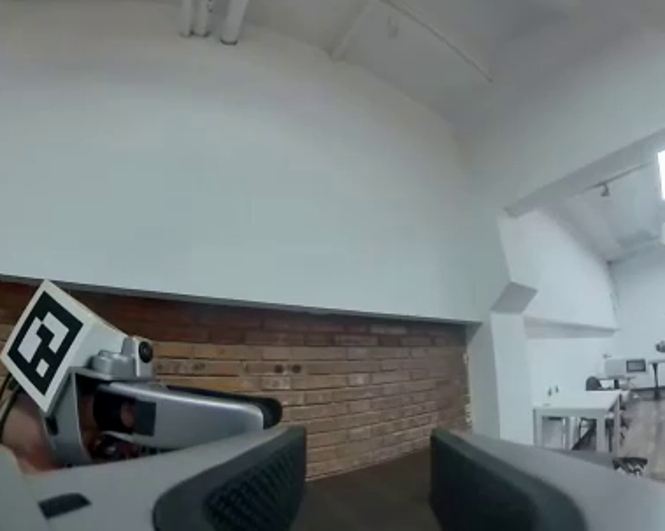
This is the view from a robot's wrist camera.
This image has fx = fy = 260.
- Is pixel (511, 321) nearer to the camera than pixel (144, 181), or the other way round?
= pixel (144, 181)
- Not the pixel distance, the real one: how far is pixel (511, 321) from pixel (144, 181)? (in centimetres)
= 196.2
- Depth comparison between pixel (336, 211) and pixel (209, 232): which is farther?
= pixel (336, 211)
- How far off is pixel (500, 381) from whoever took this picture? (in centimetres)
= 120.2
